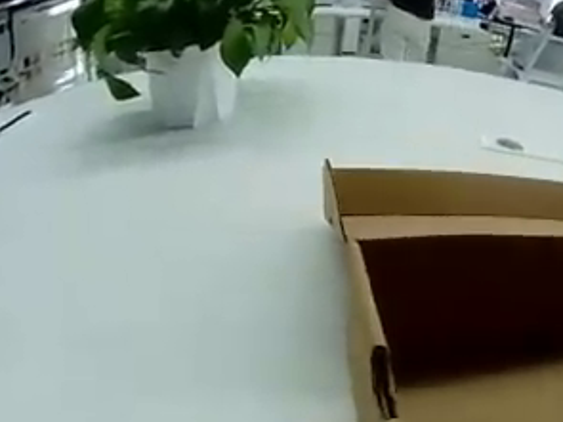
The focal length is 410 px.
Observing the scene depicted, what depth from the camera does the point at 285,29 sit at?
0.581 m

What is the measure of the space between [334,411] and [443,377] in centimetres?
6.3

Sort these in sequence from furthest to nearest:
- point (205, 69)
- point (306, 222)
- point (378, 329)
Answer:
1. point (205, 69)
2. point (306, 222)
3. point (378, 329)

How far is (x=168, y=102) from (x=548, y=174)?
1.769ft

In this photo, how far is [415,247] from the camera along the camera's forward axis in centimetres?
17.2

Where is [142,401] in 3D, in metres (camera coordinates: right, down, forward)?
(-0.092, 0.105, 0.216)

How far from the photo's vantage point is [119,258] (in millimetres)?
336

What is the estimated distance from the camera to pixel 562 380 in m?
0.170

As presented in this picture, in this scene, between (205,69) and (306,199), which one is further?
(205,69)

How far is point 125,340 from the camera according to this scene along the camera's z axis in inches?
10.14

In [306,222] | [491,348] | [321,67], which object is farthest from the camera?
[321,67]

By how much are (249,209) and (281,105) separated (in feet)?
0.996

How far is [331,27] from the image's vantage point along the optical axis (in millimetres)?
2911

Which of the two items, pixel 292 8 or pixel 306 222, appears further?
pixel 292 8

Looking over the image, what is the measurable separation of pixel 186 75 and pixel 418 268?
1.559 ft

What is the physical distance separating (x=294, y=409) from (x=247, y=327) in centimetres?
7.0

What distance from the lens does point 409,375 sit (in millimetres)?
190

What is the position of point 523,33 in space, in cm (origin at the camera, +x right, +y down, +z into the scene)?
(150.0, -133.4, 224.1)

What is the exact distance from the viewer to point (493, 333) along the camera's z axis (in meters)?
0.189

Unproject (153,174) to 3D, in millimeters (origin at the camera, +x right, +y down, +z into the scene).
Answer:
(-155, -48, 466)

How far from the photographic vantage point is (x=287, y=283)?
0.945ft

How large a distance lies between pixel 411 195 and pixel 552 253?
148 millimetres
